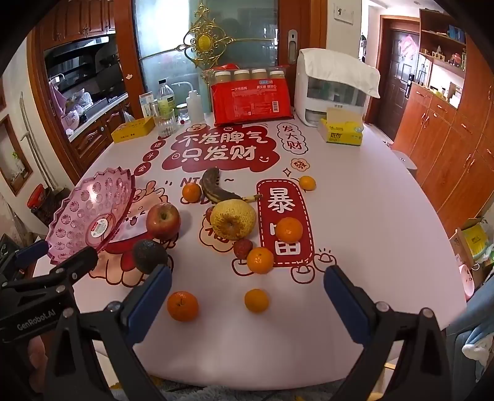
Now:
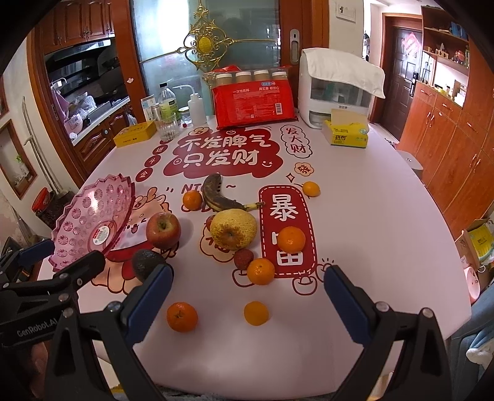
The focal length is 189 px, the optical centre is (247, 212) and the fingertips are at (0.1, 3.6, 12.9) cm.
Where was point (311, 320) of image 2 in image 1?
[310, 308]
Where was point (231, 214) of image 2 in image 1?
[232, 204]
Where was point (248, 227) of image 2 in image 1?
[248, 217]
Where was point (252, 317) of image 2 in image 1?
[252, 305]
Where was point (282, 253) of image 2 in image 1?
[280, 243]
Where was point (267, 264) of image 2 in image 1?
[266, 253]
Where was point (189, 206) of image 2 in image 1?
[189, 198]
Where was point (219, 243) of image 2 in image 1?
[219, 232]
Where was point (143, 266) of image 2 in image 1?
[144, 255]
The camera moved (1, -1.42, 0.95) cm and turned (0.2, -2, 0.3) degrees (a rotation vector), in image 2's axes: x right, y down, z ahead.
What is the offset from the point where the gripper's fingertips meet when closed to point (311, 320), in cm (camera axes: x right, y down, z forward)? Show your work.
In image 1: (310, 308)
Lens distortion: too large to triangulate
Depth by eye ≈ 23.0 cm
Right of the camera ≈ 9.2 cm
Down from the camera ≈ 15.5 cm
From the fingertips = (right, down, depth) - fingertips = (9.2, 15.5, 23.0) - (0.1, 3.6, 12.9) = (9.1, 11.9, 10.1) cm
Would closing now pinch that exact spot? no
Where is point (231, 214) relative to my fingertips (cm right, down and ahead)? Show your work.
In image 1: (232, 204)
Lens distortion: small
With the camera's turn undone = (232, 204) rotated by (-0.2, 2, -0.3) degrees = (239, 205)
Disparity in y = 205 - 214 = -9 px, too small to triangulate
Depth by eye ≈ 27.7 cm
Right of the camera = (x - centre x) * depth / focal length = (231 - 247) * 27.7 / 189 = -2.3 cm
Down from the camera = (y - centre y) * depth / focal length = (214 - 212) * 27.7 / 189 = 0.3 cm
From the fingertips = (right, down, depth) - fingertips = (-2.3, 0.3, 27.7) - (0.1, 3.6, 12.9) = (-2.4, -3.3, 14.8) cm
Would closing now pinch that exact spot? no
